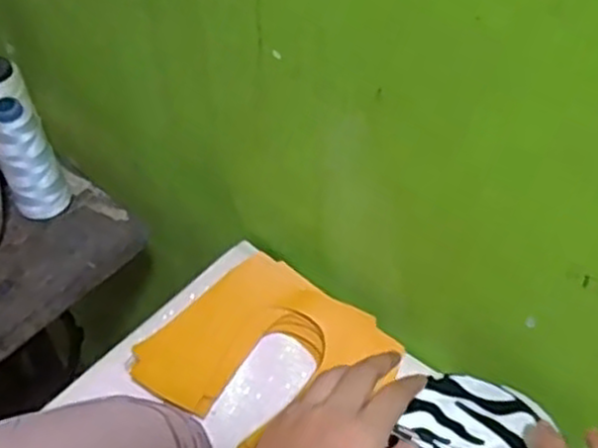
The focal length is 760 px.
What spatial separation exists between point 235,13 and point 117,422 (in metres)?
0.268

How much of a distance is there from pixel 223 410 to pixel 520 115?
30.4 cm

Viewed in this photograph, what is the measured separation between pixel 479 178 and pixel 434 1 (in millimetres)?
102

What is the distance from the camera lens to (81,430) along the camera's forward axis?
47.0 centimetres

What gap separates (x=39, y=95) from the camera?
777 millimetres

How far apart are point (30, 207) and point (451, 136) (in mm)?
396

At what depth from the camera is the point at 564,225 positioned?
399 mm

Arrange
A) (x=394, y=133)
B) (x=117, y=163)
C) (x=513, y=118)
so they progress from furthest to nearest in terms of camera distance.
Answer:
(x=117, y=163) → (x=394, y=133) → (x=513, y=118)

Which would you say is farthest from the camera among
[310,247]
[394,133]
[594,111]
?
[310,247]

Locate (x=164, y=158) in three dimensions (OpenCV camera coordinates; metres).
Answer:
(-0.117, -0.057, 0.669)

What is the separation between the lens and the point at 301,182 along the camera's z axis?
54.9cm

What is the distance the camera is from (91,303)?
109.2cm

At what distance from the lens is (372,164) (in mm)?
475

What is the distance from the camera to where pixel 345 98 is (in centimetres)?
45.7

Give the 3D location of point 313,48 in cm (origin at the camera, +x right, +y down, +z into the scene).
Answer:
(0.9, -10.3, 45.1)

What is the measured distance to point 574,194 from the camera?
0.380 metres

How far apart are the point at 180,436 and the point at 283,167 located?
200 mm

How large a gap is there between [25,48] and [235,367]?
397 millimetres

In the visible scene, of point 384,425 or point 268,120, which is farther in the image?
point 268,120

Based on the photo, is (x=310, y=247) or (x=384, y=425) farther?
(x=310, y=247)

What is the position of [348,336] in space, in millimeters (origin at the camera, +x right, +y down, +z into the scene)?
(36, 82, 551)

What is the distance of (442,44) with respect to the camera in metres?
0.382

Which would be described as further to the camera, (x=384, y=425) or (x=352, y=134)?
(x=352, y=134)
